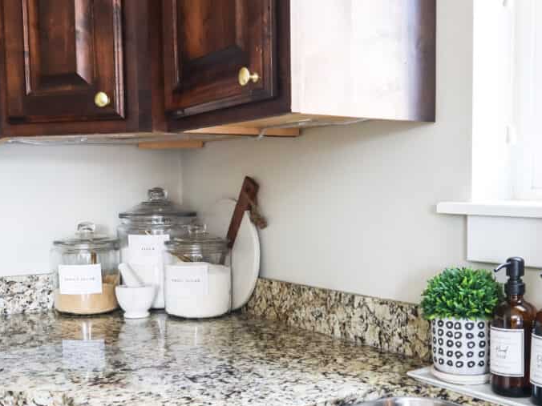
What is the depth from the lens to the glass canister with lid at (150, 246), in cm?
189.5
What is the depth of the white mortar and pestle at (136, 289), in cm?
181.5
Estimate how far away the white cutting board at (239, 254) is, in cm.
184.8
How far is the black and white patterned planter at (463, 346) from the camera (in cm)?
114.5
